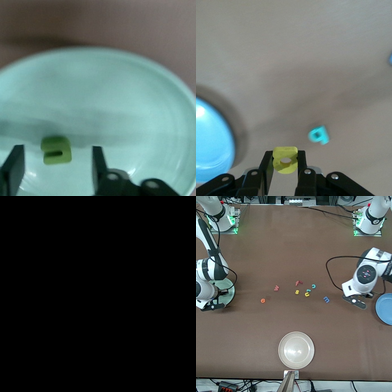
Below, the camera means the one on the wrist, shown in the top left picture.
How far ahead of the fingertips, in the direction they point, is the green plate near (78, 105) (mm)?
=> 15 mm
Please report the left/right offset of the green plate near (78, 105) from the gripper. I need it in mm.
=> right by 15 mm
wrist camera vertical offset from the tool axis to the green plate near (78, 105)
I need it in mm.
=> up by 36 mm
